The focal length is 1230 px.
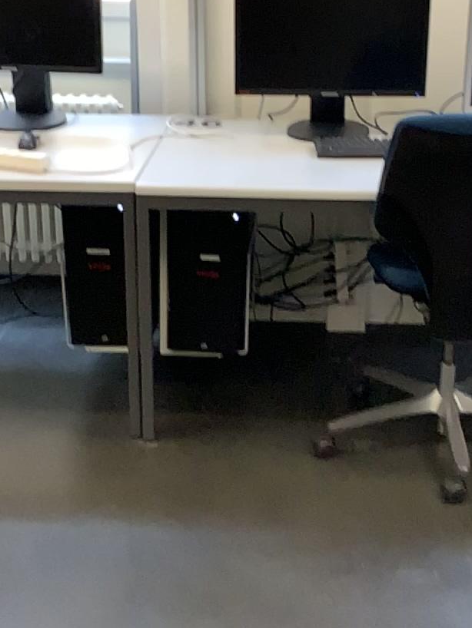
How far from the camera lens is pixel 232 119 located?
380 centimetres

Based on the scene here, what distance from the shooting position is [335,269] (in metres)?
4.04

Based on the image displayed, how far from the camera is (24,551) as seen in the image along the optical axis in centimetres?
285

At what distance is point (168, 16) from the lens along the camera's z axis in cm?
382

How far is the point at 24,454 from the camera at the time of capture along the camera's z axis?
3305 millimetres

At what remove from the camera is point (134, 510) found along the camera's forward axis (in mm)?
3016

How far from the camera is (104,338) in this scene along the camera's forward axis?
3.64 m

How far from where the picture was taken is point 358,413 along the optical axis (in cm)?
338

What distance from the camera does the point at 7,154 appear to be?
3.36 metres
